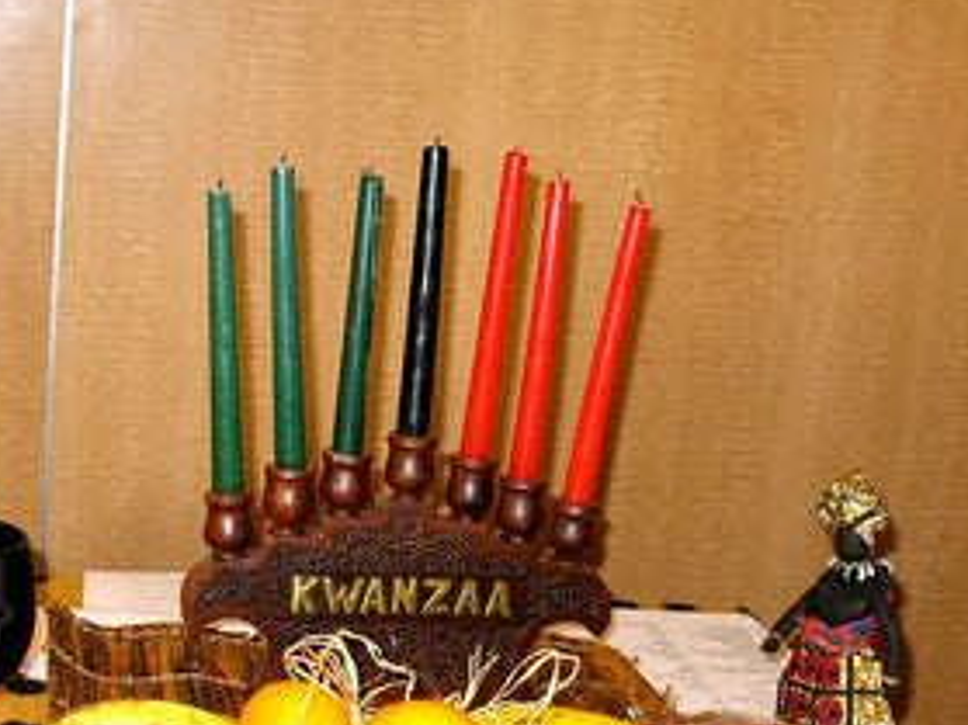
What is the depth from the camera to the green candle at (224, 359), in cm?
88.6
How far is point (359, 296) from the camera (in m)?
0.896
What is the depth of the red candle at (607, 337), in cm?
95.4
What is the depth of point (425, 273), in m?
0.908
